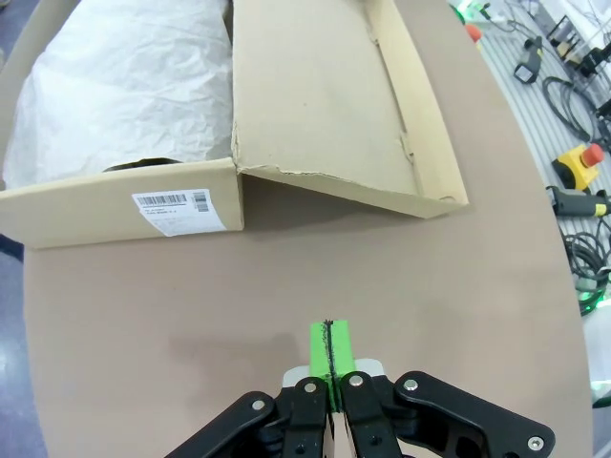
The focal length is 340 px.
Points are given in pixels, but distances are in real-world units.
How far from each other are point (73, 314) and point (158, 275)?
89 mm

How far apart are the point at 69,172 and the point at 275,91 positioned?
15.3 cm

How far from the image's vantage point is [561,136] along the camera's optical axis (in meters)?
0.590

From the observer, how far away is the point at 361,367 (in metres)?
0.114

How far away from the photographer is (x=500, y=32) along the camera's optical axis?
651mm

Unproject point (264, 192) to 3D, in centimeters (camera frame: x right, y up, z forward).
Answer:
(-4.4, 5.0, 30.8)

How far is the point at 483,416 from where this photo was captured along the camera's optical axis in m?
0.076

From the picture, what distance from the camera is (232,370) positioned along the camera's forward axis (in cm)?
26.2

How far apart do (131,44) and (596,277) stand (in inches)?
27.20

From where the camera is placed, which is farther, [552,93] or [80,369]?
[552,93]

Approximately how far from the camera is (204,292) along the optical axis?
27.5cm

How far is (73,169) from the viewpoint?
0.185 meters

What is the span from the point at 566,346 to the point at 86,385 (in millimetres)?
500

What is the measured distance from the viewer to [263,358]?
26.9 cm

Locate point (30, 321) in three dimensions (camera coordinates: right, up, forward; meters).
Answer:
(-0.260, -0.067, 0.236)

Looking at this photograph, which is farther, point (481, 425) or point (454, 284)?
point (454, 284)

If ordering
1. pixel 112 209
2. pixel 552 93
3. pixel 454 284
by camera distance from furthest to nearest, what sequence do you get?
pixel 552 93, pixel 454 284, pixel 112 209

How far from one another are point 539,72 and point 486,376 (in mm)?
762

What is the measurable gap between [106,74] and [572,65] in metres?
1.101

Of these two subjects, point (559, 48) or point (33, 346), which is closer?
point (33, 346)

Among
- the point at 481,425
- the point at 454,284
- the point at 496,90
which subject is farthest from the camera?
the point at 496,90

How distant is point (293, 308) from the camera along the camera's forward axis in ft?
0.932

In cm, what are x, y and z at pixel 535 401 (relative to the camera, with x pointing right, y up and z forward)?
(24.2, -16.8, 29.6)
